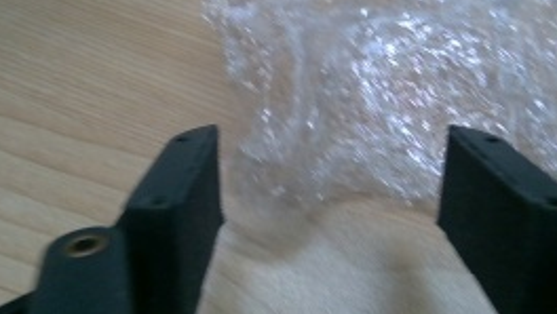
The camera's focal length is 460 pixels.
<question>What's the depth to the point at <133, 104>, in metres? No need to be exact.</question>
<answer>0.15 m.</answer>
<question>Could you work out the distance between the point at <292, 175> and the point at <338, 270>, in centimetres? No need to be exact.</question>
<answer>3 cm.</answer>
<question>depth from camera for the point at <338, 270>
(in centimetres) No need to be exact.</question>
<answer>12 cm.</answer>
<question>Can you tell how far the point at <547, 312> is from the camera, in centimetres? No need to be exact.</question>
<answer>7 cm.</answer>
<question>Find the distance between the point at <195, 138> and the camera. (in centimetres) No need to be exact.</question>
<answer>9 cm.</answer>
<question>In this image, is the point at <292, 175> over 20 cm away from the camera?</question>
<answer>Nope.</answer>
